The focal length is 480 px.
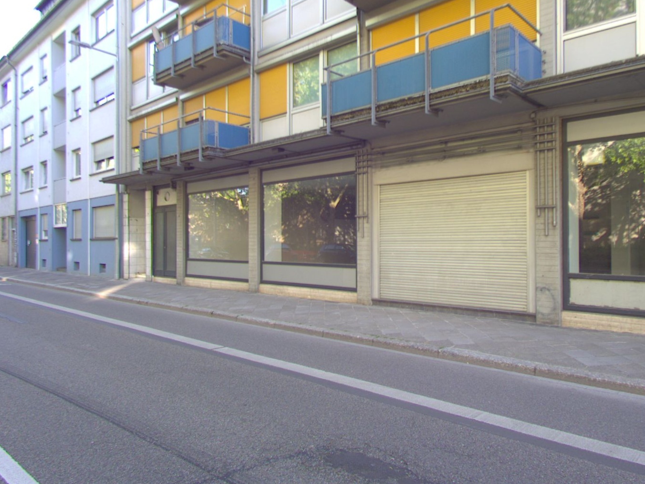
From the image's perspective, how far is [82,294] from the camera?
16.0 meters

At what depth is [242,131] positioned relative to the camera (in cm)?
1310

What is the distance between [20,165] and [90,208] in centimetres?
1156

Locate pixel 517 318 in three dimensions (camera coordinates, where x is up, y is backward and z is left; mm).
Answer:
(-1278, -8100, -3381)

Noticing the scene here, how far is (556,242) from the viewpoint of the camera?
7631 millimetres

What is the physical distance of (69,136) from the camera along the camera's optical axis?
77.0 feet

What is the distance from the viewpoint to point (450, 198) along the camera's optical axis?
29.9ft

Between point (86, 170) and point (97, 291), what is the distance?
8326mm

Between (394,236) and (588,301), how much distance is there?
3934 mm

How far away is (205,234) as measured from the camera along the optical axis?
16606 millimetres

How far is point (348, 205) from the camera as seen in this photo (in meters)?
21.9

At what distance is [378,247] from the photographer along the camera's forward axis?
1036 cm

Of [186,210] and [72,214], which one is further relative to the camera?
[72,214]

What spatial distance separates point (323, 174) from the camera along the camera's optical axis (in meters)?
11.5

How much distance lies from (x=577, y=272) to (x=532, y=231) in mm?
968

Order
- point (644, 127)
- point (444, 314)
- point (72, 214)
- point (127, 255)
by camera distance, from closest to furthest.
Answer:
point (644, 127)
point (444, 314)
point (127, 255)
point (72, 214)

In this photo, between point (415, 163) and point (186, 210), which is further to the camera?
point (186, 210)

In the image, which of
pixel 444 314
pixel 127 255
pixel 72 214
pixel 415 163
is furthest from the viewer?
pixel 72 214

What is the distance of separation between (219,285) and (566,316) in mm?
9985

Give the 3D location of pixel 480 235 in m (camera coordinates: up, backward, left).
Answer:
(0.12, -8.70, -2.94)

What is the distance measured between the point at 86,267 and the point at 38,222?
7.37m

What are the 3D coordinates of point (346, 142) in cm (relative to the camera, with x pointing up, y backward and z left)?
(217, -1058, -54)

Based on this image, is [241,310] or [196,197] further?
[196,197]
